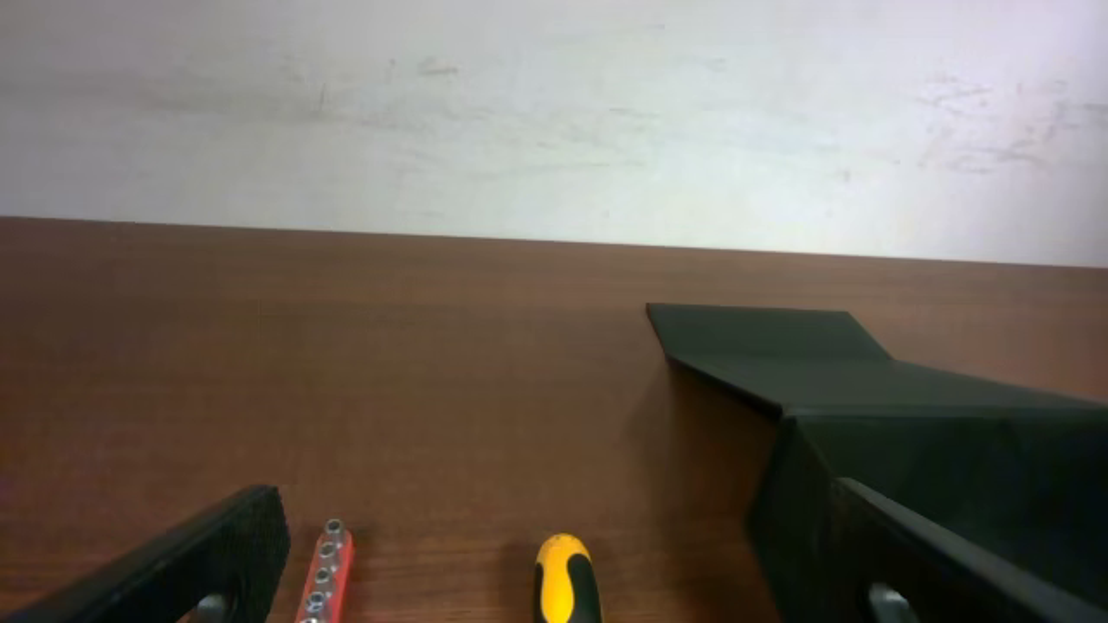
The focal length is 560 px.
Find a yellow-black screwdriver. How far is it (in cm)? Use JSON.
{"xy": [566, 590], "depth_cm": 23.5}
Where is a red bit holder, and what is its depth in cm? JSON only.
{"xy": [333, 561], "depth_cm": 25.3}
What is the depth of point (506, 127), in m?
0.572
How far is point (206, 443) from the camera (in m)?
0.328
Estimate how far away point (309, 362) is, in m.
0.405
